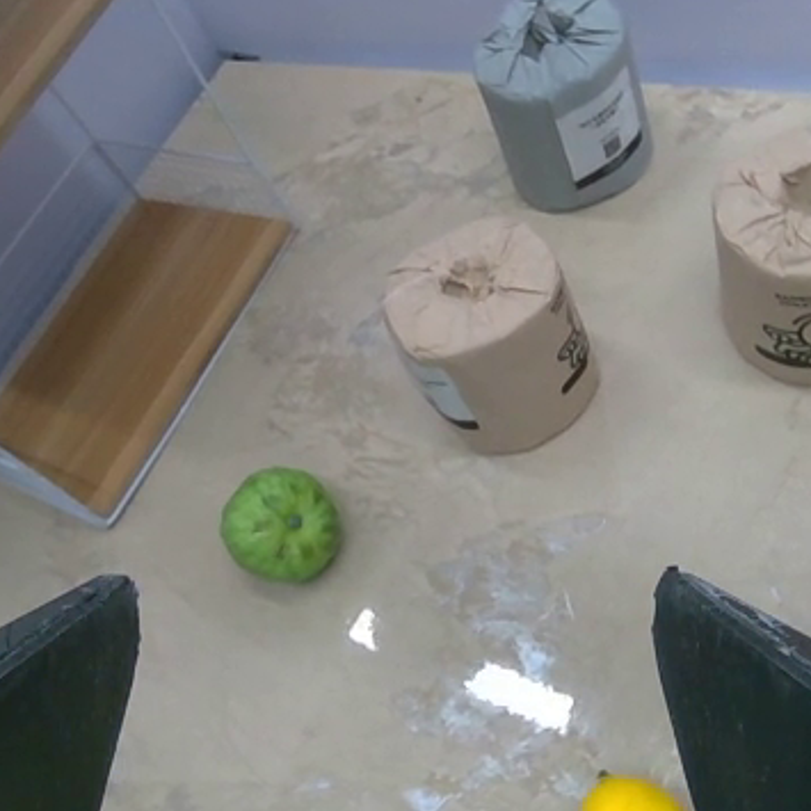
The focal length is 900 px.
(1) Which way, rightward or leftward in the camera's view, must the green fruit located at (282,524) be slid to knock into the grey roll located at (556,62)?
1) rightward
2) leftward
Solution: 1
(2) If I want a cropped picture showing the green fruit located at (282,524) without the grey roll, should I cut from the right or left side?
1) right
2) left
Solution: 1
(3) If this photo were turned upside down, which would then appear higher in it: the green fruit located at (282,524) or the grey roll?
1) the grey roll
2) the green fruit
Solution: 2
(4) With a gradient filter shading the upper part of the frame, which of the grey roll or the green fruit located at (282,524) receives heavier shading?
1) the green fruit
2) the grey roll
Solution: 2
